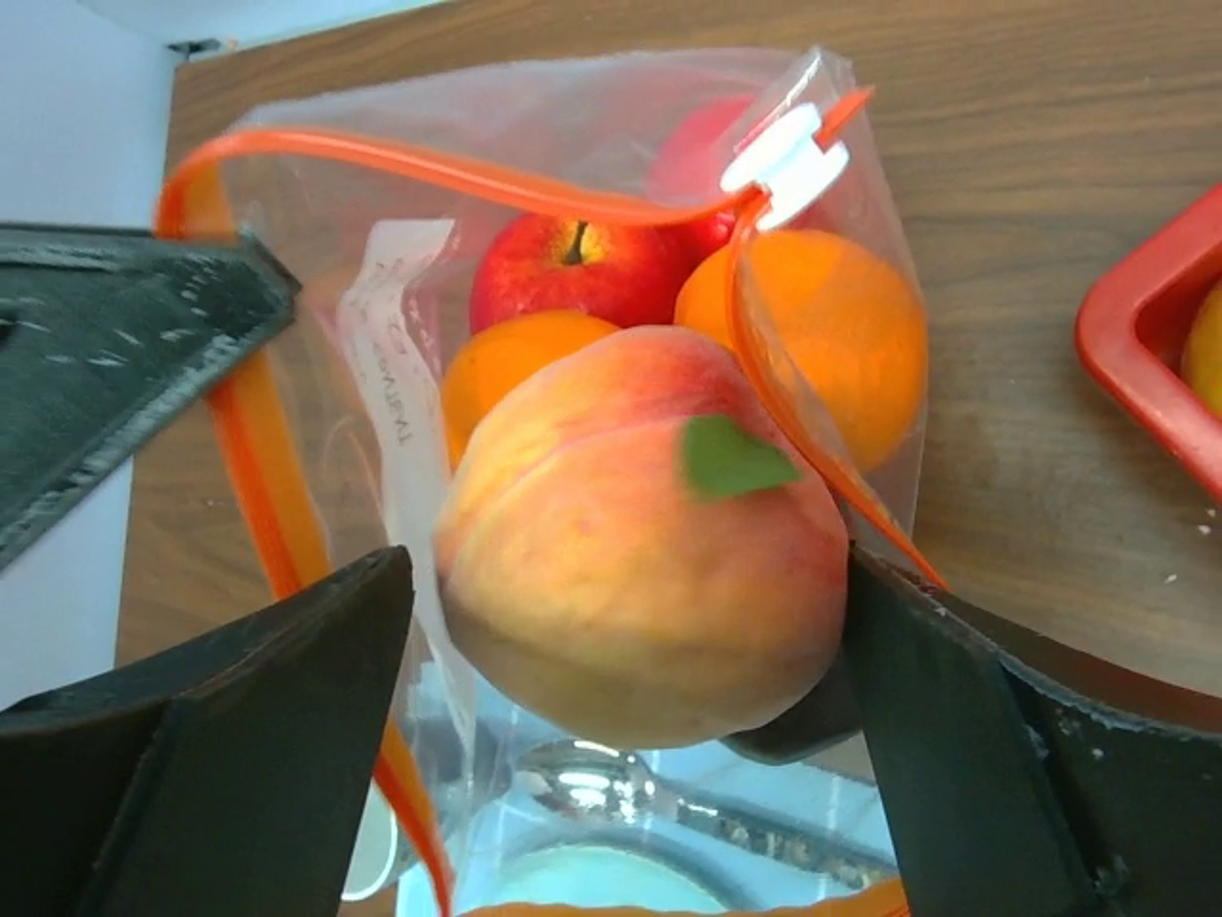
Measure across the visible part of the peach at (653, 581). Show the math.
True size ≈ 7.2 cm
Endpoints: (514, 389), (757, 725)
Size in the image = √((757 - 514)² + (725 - 389)²) = 415 px
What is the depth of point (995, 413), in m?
0.29
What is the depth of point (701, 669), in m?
0.12
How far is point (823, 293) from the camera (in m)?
0.19
